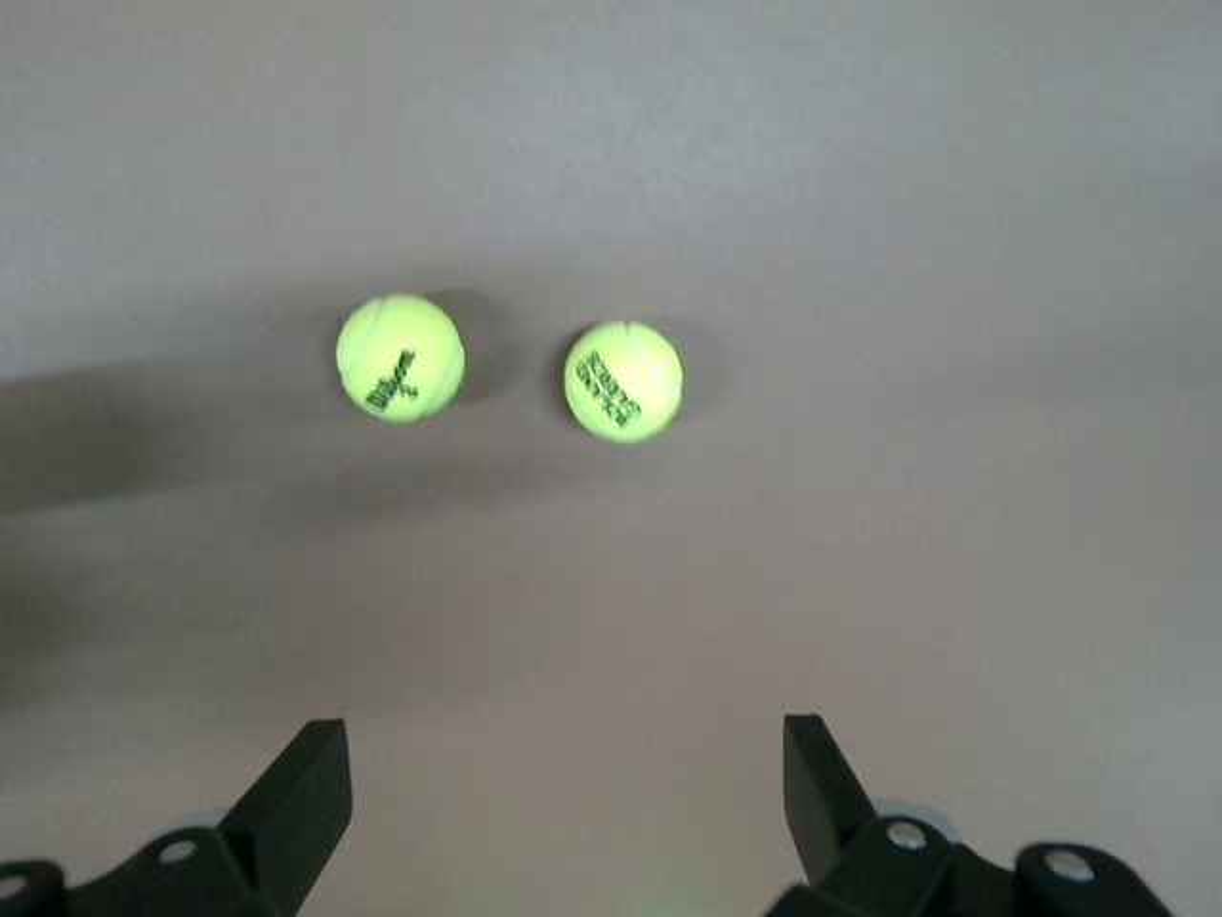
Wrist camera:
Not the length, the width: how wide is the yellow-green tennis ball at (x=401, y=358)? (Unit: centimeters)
7 centimeters

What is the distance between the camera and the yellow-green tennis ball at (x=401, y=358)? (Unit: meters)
0.38 meters

